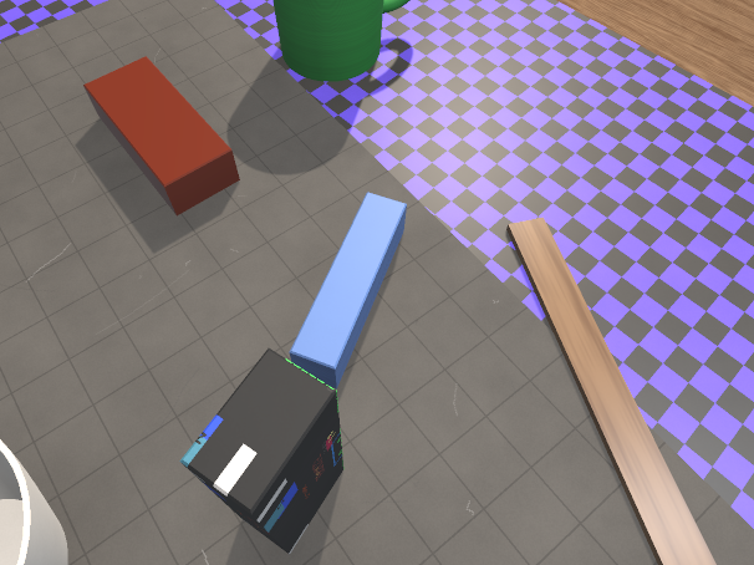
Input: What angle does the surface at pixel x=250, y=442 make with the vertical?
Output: About 90°
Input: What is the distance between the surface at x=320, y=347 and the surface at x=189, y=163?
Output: About 5.2 inches
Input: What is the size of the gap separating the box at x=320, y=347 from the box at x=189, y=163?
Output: About 3.2 inches
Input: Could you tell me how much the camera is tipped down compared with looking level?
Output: About 60°
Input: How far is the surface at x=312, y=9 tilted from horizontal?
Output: About 89°
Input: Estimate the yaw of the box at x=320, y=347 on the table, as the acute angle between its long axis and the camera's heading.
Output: About 18°
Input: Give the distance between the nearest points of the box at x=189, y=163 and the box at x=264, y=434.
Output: About 5.8 inches
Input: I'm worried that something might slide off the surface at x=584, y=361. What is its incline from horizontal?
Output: About 0°
